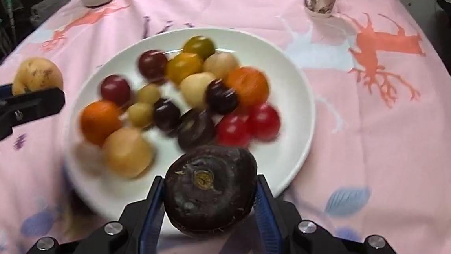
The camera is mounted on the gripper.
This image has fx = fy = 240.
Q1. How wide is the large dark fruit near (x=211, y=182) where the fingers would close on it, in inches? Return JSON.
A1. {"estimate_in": 1.6}

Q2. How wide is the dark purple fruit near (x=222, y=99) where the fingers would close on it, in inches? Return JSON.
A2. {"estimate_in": 1.2}

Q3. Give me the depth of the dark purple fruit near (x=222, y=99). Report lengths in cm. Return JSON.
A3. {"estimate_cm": 21.0}

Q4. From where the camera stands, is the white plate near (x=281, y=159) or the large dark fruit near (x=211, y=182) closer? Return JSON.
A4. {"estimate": "large dark fruit"}

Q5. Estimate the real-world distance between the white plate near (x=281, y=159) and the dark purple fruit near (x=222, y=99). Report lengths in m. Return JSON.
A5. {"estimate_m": 0.073}

